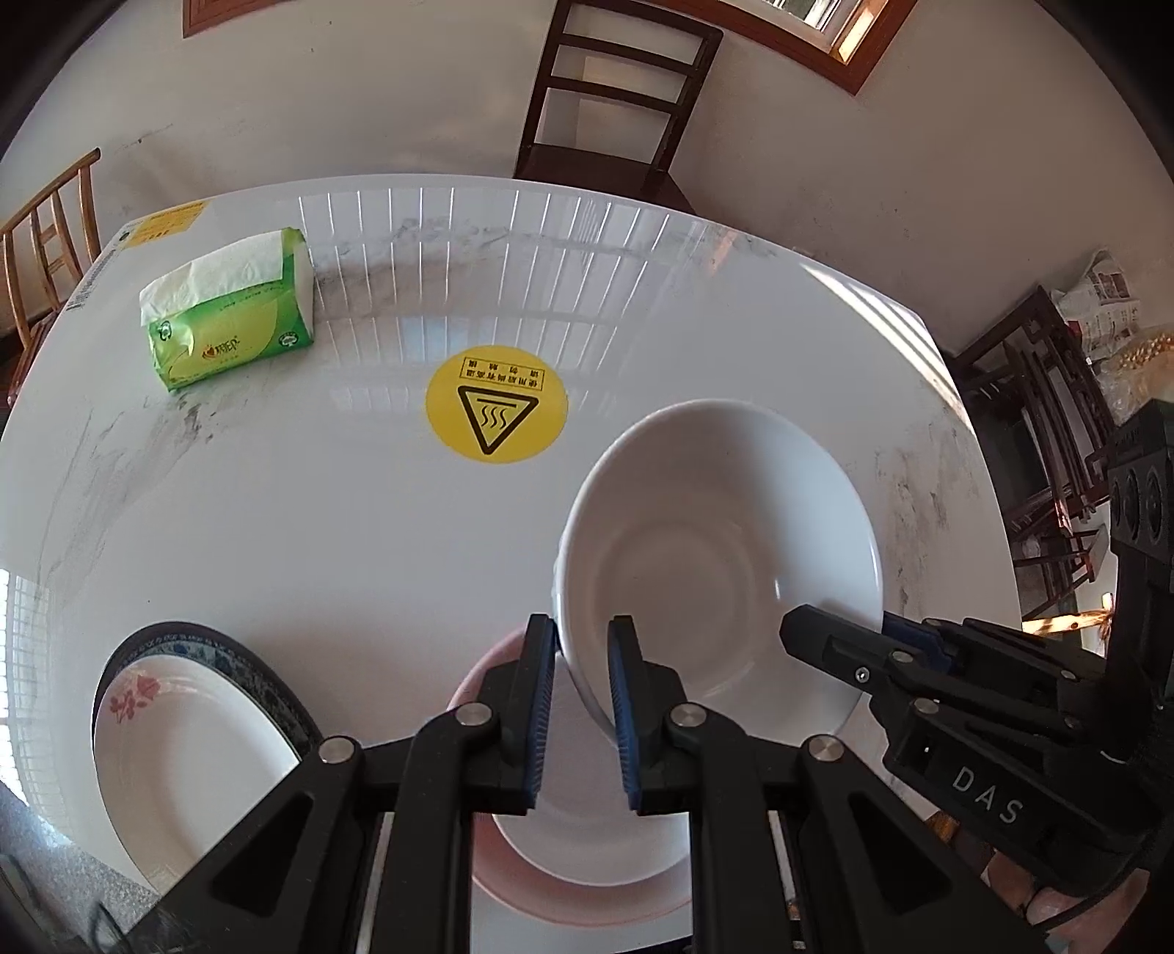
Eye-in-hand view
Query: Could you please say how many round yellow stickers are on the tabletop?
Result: Just one.
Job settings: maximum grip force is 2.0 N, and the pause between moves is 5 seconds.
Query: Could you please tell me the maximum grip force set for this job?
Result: The maximum grip force is 2.0 N.
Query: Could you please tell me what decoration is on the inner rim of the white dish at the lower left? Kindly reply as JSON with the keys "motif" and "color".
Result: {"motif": "flower", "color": "red"}
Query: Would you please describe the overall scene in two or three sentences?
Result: Black gripper jaws are handling a white bowl above a glossy white table with a marbled pattern. Other dishes, tissues and a yellow warning sticker are also on the table. Wooden chairs and a plain pale wall can be seen in the background.
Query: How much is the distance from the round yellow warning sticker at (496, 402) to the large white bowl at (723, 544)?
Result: 192 millimeters.
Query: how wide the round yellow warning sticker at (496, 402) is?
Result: 100 millimeters.
